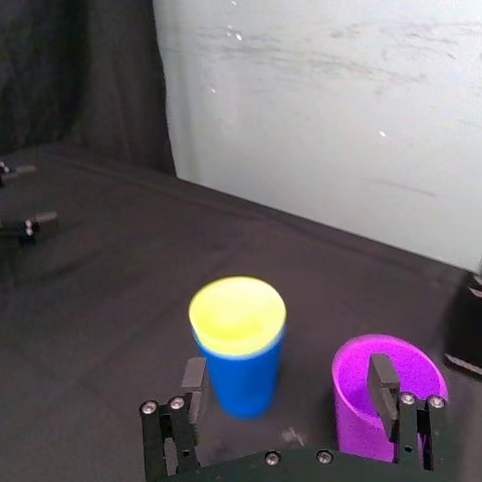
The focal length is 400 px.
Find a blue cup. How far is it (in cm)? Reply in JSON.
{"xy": [237, 313], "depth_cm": 27.4}
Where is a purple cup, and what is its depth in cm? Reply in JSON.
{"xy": [360, 431], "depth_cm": 22.4}
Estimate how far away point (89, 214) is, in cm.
57.2
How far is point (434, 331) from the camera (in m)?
0.369
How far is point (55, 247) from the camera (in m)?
0.502
